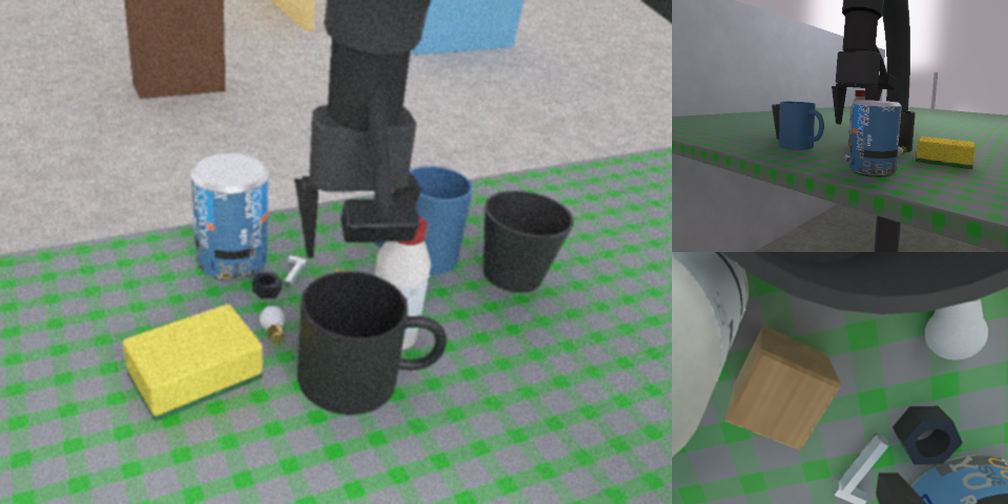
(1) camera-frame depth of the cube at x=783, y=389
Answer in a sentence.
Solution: Judging by eye, the cube at x=783, y=389 is 10.7 cm from the camera.
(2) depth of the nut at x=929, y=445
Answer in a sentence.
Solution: Judging by eye, the nut at x=929, y=445 is 17.1 cm from the camera.
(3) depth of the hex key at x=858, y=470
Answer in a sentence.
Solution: Judging by eye, the hex key at x=858, y=470 is 16.7 cm from the camera.
